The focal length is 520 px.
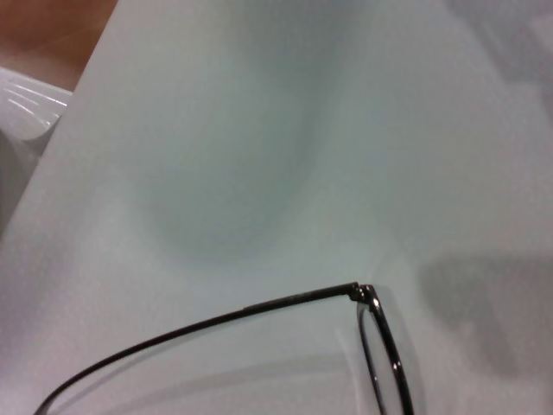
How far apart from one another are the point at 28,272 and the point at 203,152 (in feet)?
0.28

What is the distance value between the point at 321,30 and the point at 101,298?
0.15 metres

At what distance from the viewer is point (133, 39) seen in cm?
23.0

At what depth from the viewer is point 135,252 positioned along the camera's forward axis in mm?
221

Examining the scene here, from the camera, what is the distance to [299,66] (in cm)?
23.5

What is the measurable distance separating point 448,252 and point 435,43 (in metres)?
0.10

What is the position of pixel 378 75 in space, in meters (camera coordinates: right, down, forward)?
(0.044, -0.061, 0.238)

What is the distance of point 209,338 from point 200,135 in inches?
3.42

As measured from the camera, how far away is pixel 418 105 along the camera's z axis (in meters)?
0.24

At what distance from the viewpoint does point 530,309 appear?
231 millimetres

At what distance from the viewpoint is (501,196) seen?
23.6 cm

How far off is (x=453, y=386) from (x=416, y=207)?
78 millimetres

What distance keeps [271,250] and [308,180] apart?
3.5cm

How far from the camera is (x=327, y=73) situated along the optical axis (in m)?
0.24

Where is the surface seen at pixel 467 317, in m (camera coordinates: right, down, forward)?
(0.080, 0.047, 0.229)

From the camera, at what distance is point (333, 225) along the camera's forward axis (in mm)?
229

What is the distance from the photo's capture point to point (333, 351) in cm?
22.2

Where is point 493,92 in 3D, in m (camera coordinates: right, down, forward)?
(0.097, -0.054, 0.242)
